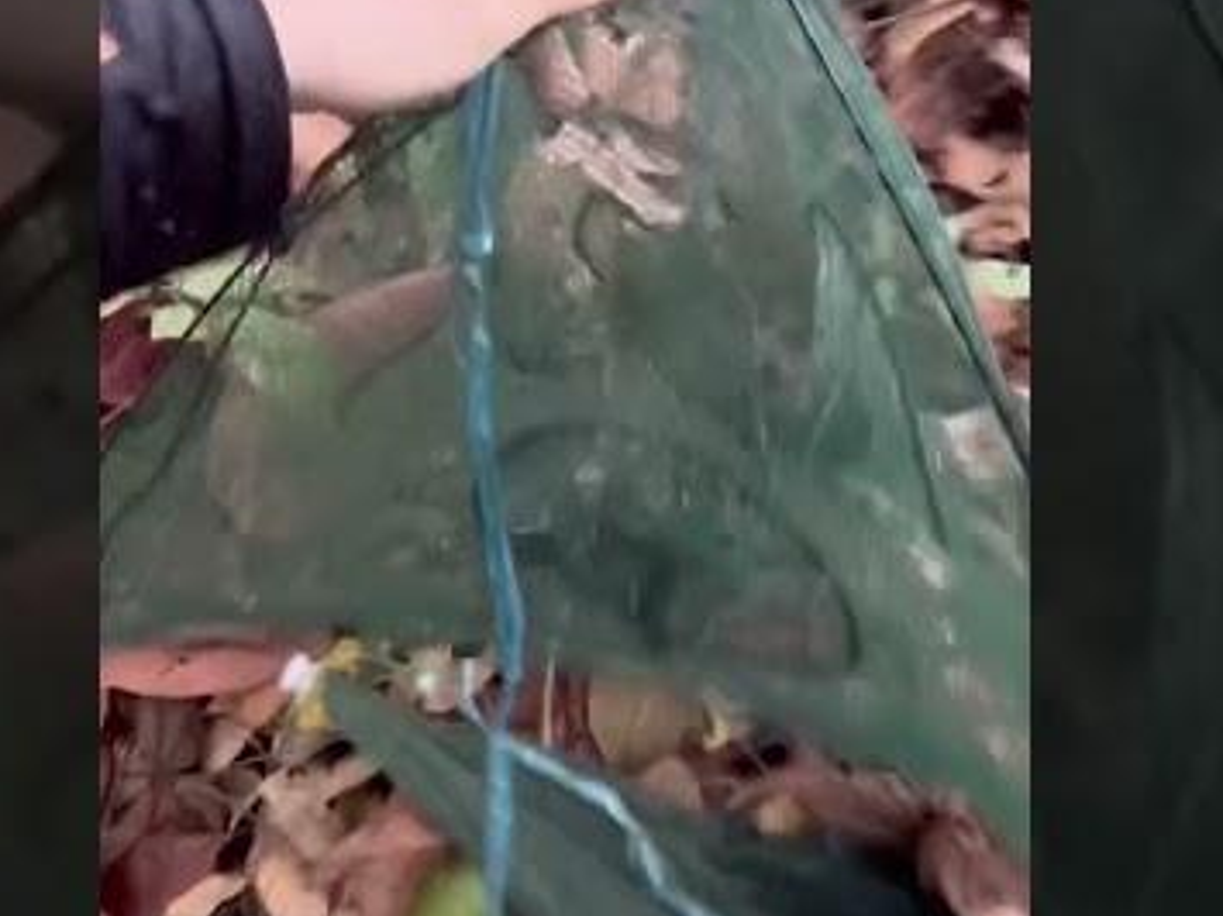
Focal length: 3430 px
**I want to know how far the dark sleeve at pixel (x=187, y=111) is from the camera.**
approx. 1.29 meters

**In this picture, how far from the camera is the fallen leaf at pixel (x=191, y=669)?**
approx. 1.28 meters

